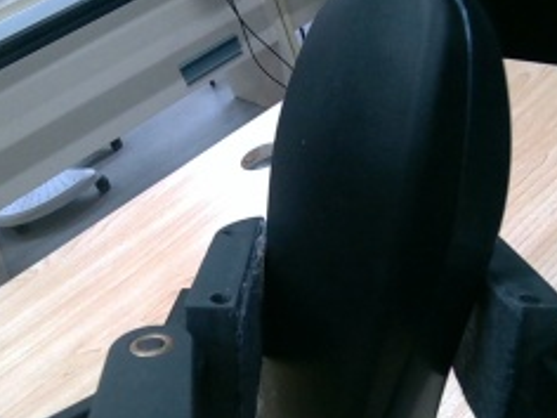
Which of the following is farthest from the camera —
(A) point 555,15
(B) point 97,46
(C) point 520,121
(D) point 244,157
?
(B) point 97,46

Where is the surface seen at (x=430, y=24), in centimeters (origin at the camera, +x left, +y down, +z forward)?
(-2.0, -2.4, 6.7)

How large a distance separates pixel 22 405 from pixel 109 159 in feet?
6.311

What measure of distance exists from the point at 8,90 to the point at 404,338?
1499 millimetres

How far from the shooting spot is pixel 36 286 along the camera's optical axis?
0.503 meters

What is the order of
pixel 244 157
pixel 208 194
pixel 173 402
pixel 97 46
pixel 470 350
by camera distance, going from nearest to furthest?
pixel 173 402
pixel 470 350
pixel 208 194
pixel 244 157
pixel 97 46

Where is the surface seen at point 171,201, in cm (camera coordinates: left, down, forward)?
(11.2, -0.7, 54.2)

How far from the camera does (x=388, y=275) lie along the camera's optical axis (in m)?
0.072

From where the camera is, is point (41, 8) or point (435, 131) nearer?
point (435, 131)

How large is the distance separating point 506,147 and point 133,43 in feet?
5.122

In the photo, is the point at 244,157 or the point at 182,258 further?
the point at 244,157

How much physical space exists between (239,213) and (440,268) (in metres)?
0.414

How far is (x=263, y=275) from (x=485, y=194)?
0.042 m

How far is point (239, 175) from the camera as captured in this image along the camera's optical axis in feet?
1.757

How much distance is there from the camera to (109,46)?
146.7 cm

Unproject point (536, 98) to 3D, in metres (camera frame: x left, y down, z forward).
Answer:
(-0.236, -0.101, 0.462)

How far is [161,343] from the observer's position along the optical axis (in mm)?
72

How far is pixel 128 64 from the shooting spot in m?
1.515

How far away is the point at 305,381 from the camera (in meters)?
0.086

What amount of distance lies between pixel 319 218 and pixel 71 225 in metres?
1.948

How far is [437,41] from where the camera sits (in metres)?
0.067

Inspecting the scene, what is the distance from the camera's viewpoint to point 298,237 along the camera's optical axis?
0.278 ft

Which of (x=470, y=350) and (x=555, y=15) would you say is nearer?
(x=470, y=350)
